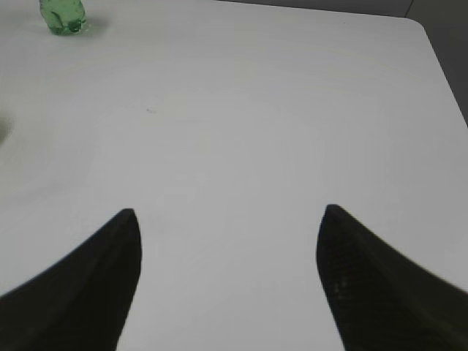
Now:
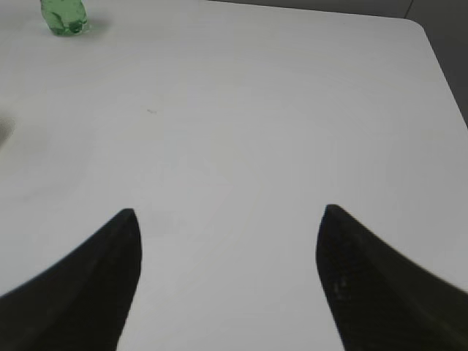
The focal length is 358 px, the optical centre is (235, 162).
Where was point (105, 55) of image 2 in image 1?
[104, 54]
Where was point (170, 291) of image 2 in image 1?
[168, 291]
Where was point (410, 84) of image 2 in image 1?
[410, 83]
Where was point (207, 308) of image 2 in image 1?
[206, 309]
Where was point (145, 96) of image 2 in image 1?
[144, 96]
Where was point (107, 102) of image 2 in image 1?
[106, 101]
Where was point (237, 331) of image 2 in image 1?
[236, 332]
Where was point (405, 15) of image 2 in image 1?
[405, 14]
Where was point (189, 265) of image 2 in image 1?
[188, 266]
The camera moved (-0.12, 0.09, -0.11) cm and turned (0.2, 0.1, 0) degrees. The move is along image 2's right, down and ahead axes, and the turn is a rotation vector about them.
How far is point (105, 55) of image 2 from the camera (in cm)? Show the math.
In image 1: (104, 54)
Lens distortion: small
Corrected for the turn = (104, 54) rotated by (-0.2, -0.1, 0) degrees = (103, 55)
Parallax in x = 103 - 105 = -2 px, too small to triangulate
Depth: about 50.6 cm
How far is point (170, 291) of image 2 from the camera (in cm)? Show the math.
In image 1: (168, 291)
Lens distortion: small
Corrected for the turn = (168, 291) rotated by (-0.2, -0.1, 0) degrees = (167, 292)
Parallax in x = 167 - 170 = -3 px, too small to triangulate
Depth: about 30.6 cm
